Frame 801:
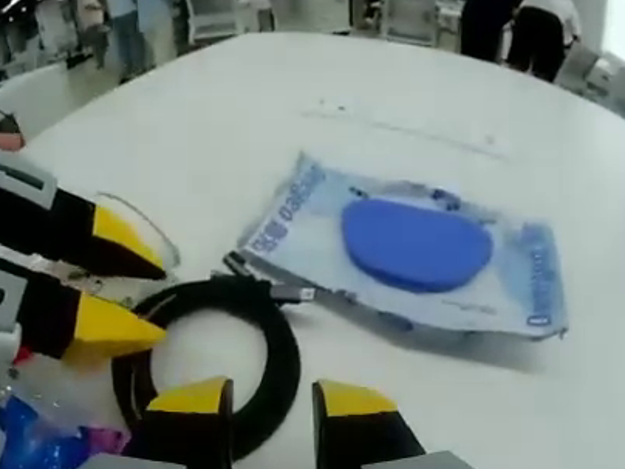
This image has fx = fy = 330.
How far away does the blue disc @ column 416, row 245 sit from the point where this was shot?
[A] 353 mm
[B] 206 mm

[B]

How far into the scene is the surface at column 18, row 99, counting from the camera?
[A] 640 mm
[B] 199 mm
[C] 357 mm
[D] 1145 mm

[D]

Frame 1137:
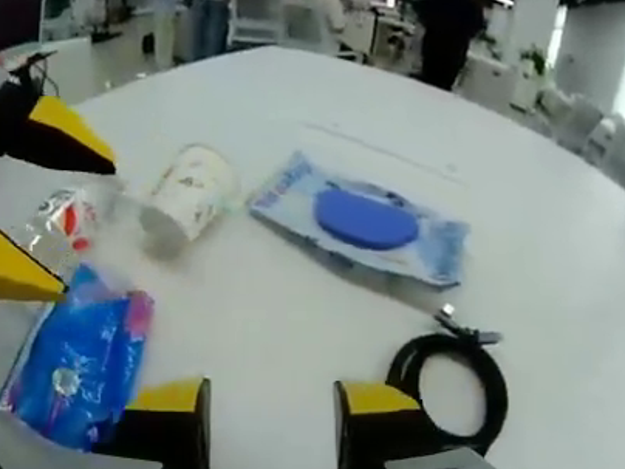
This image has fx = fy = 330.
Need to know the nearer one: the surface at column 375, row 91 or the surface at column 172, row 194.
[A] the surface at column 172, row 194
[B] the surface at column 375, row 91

[A]

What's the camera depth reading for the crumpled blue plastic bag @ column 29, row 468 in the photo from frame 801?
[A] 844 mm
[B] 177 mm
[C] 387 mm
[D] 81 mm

[D]

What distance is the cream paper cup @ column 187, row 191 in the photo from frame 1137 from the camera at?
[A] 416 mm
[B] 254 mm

[B]

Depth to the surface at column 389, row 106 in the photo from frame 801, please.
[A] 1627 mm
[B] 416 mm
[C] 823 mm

[B]

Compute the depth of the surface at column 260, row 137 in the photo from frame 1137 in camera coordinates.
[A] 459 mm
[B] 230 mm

[A]

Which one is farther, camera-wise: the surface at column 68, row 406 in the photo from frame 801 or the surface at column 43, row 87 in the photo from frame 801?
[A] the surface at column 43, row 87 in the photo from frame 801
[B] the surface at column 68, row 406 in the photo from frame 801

[A]

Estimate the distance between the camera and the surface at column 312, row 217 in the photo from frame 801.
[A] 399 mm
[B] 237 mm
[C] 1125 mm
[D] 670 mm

[B]

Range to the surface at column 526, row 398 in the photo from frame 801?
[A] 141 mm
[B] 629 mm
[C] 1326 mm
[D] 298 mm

[A]

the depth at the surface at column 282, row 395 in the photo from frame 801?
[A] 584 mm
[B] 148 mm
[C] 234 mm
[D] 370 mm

[B]

